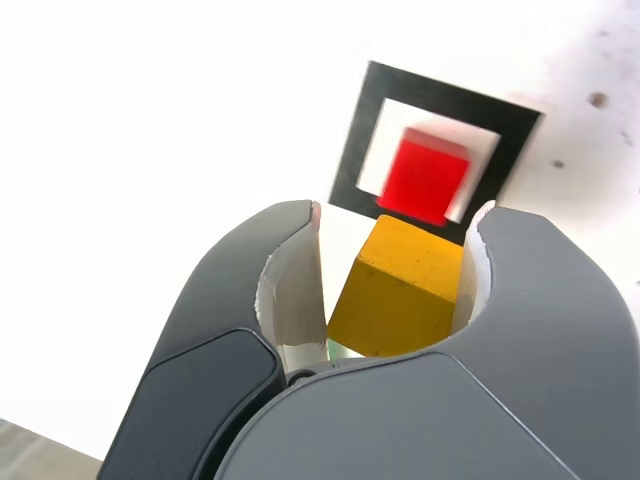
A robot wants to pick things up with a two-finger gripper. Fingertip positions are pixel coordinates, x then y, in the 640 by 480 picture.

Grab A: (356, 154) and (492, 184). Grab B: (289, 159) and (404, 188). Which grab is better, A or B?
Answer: A

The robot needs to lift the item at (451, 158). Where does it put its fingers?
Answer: [[375, 153], [470, 185]]

